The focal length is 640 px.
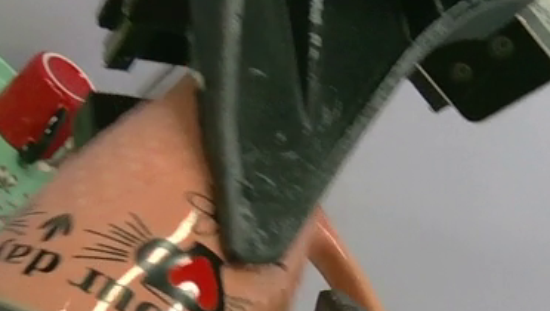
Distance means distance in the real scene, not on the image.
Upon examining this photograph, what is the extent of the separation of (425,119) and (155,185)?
0.566 meters

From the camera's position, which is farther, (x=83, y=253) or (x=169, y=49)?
(x=169, y=49)

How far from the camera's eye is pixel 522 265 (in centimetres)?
61.5

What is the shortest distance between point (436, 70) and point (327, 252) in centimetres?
11.7

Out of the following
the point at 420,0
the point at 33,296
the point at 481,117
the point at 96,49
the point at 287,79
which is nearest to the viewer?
the point at 33,296

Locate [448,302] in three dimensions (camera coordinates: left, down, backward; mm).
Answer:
(-171, 147, -637)

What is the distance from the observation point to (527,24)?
0.755 ft

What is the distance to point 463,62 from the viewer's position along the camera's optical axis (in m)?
0.247

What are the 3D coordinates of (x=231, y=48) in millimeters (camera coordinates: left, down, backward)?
(9, -21, -129)

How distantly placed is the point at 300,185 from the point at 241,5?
0.040m

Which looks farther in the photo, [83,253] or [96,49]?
[96,49]

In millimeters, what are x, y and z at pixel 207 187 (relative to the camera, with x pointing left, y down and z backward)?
(14, 7, -127)

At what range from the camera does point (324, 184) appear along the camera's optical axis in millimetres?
136

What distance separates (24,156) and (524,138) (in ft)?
1.607

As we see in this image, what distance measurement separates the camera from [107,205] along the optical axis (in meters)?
0.120

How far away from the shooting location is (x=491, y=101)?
25.0 cm

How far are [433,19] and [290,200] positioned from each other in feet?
0.216

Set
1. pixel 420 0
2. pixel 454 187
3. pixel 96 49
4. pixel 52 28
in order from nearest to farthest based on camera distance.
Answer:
pixel 420 0 → pixel 454 187 → pixel 52 28 → pixel 96 49

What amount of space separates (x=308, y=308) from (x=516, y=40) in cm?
53.0

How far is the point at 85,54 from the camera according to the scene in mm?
808

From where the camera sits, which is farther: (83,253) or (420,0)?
(420,0)

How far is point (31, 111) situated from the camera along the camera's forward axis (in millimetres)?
647

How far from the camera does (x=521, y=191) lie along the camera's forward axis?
0.619 m
